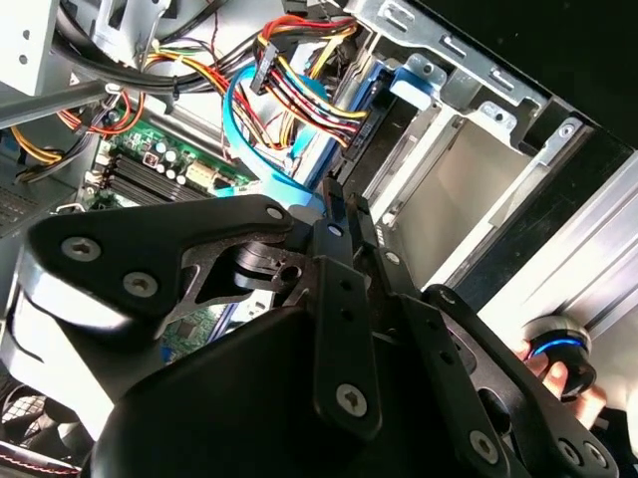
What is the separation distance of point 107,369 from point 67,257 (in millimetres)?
21

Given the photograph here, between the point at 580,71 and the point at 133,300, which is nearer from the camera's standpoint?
the point at 133,300

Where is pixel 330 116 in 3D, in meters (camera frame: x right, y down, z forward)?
(0.005, -0.050, 0.164)

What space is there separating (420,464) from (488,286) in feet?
0.425

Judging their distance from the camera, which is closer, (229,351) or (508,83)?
(229,351)

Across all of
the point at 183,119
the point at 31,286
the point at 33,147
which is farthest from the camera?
the point at 183,119

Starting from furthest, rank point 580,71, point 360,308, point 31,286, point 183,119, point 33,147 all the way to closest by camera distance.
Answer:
point 183,119, point 33,147, point 580,71, point 360,308, point 31,286

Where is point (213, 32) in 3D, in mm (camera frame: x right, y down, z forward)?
(-77, -152, 291)

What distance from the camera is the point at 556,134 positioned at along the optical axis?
0.501 ft

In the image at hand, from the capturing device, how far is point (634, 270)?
370 millimetres

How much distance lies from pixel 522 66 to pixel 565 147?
40mm

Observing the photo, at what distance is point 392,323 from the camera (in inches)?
3.96

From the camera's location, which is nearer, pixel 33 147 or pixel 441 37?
pixel 441 37

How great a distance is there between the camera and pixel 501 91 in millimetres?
145

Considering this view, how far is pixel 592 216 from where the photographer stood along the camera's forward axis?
0.352 m

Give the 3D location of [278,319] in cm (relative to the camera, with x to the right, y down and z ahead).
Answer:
(-0.8, 1.8, 8.4)

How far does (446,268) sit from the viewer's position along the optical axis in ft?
0.603

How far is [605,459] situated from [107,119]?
1.157 feet

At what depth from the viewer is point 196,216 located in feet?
0.309

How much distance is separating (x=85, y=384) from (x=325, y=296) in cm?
4.7

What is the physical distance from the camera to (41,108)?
22.4 cm

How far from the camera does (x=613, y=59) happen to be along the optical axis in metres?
0.134

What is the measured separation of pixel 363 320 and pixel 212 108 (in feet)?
0.917
